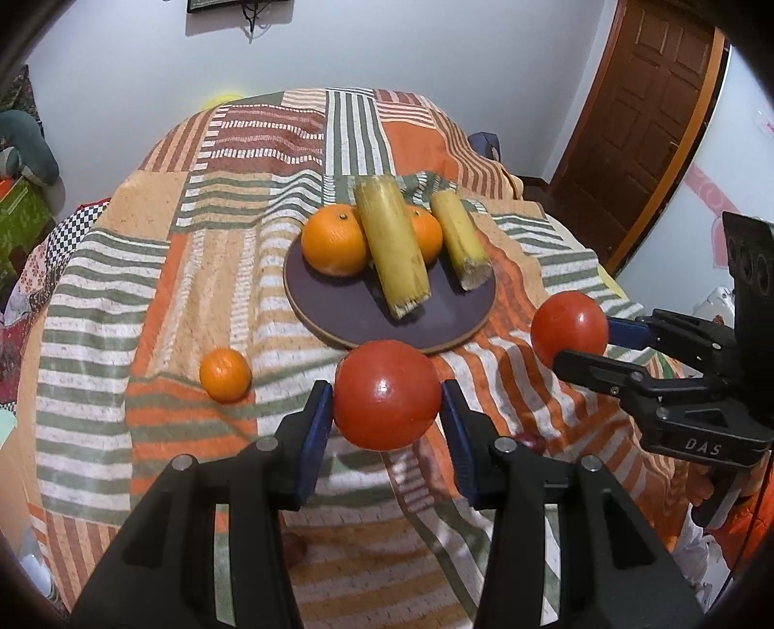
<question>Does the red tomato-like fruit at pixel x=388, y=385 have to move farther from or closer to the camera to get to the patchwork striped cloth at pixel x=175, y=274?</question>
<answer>farther</answer>
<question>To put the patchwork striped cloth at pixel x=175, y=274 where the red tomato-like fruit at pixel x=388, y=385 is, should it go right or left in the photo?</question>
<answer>right</answer>
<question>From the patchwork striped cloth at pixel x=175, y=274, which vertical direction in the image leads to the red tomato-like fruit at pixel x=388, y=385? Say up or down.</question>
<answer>down</answer>
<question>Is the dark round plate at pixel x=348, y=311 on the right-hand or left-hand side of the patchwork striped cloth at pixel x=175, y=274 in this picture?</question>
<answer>right</answer>
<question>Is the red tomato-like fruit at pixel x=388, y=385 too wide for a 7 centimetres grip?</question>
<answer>no</answer>
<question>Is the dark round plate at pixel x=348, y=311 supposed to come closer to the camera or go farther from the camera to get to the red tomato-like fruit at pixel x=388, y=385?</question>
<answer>closer</answer>
